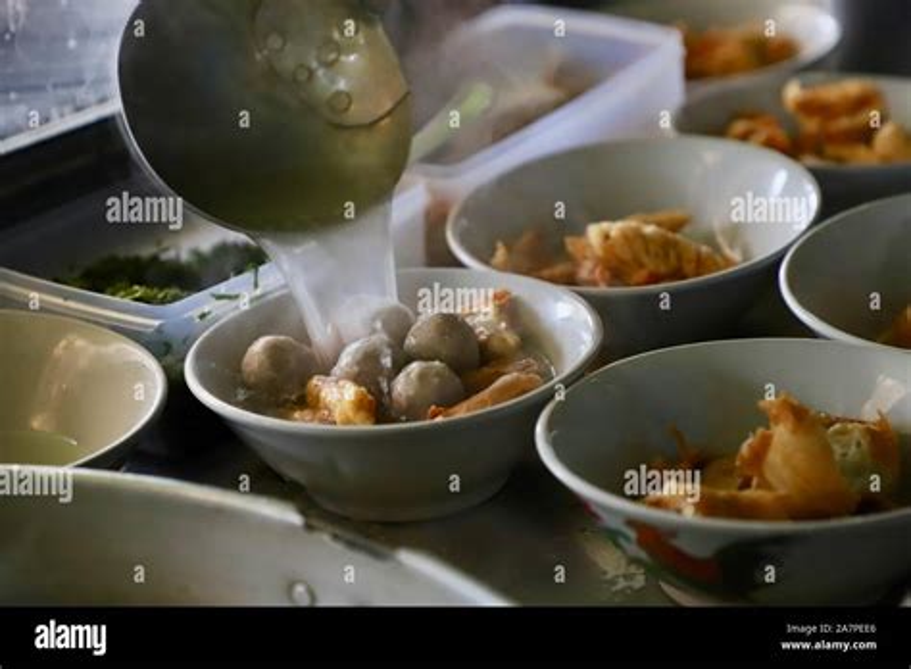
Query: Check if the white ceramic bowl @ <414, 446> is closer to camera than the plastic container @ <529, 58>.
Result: Yes.
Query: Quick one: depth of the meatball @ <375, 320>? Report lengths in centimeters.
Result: ~97.4 cm.
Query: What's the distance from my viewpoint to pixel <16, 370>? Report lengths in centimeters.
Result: ~99.3 cm.
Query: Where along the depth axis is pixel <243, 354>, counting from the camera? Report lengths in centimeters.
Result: ~97.4 cm.
